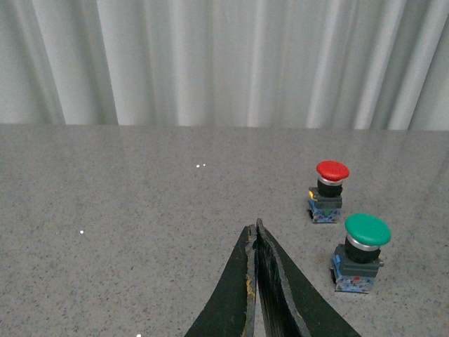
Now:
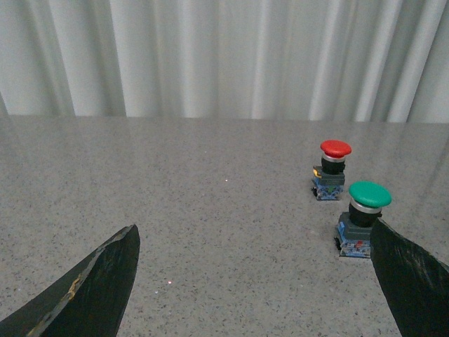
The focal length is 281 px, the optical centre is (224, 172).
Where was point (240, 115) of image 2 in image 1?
[235, 122]
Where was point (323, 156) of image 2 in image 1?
[320, 179]
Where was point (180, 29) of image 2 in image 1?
[172, 35]
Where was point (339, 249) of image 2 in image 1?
[334, 283]
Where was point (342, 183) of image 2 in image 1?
[339, 206]
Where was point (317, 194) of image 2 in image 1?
[313, 217]
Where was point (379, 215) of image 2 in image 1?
[378, 251]
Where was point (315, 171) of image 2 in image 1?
[311, 193]
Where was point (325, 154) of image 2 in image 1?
[322, 177]
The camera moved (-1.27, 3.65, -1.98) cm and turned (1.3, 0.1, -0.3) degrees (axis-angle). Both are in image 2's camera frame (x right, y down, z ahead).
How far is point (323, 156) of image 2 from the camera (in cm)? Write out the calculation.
Same point in image 1: (320, 179)
Lens distortion: small
With the camera's turn undone = (320, 179) rotated by (-1.3, -0.1, 0.3) degrees = (319, 186)
Disparity in y = 186 - 156 = 30 px
Pixels from centre = 186 - 172 = 14 px
Depth = (focal length × move down - pixels from centre × move ahead) / disparity = (281 × 3.65 - 14 × (-1.98)) / 30 = (1025.65 - (-27.72)) / 30 = 1053.37 / 30 = 35.1 cm
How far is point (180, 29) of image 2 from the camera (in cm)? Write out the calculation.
Same point in image 1: (172, 35)
Lens distortion: small
With the camera's turn undone = (172, 35) rotated by (-1.3, -0.1, 0.3) degrees = (173, 42)
Disparity in y = 42 - 29 = 13 px
Pixels from centre = 42 - 172 = -130 px
Depth = (focal length × move down - pixels from centre × move ahead) / disparity = (281 × 3.65 - (-130) × (-1.98)) / 13 = (1025.65 - 257.4) / 13 = 768.25 / 13 = 59.1 cm
